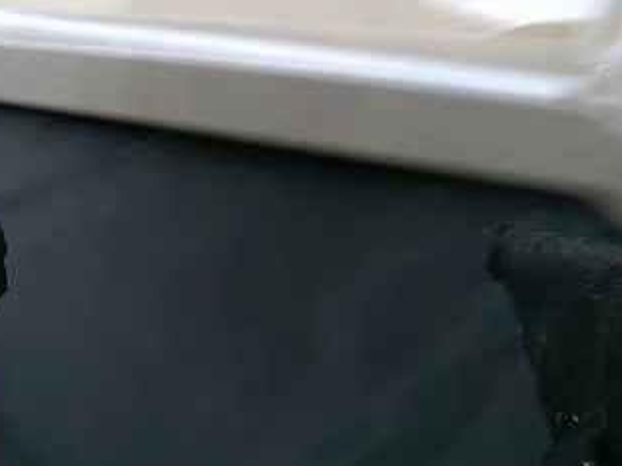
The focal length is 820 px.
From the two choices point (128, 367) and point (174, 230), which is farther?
point (174, 230)

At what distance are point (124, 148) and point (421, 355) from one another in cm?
18.4

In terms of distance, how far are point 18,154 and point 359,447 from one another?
0.230m

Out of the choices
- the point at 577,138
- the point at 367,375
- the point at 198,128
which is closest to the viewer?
the point at 367,375

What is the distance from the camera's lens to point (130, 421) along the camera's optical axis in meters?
0.223

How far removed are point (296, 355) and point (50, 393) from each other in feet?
0.234

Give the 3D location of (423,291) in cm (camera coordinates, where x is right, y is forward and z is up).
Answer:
(3.4, 26.0, -1.7)

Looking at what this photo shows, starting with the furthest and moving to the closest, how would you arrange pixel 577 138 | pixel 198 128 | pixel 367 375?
1. pixel 198 128
2. pixel 577 138
3. pixel 367 375

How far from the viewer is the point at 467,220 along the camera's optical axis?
0.954ft

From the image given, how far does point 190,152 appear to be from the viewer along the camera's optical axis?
0.353m

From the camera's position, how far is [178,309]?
0.262 m

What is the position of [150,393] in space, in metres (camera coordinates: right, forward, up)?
(-0.045, 0.231, -0.045)

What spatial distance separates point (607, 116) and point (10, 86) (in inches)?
10.98

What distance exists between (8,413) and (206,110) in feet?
0.538

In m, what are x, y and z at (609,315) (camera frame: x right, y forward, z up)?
(0.029, 0.086, -0.008)

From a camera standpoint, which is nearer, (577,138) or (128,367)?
(128,367)

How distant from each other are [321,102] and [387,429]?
0.487ft

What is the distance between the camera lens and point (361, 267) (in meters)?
0.273

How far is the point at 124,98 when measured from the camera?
1.200 ft

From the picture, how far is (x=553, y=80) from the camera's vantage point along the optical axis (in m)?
0.288

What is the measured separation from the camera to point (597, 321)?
0.290 ft

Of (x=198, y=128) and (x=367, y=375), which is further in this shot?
(x=198, y=128)

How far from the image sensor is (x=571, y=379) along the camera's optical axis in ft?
0.305
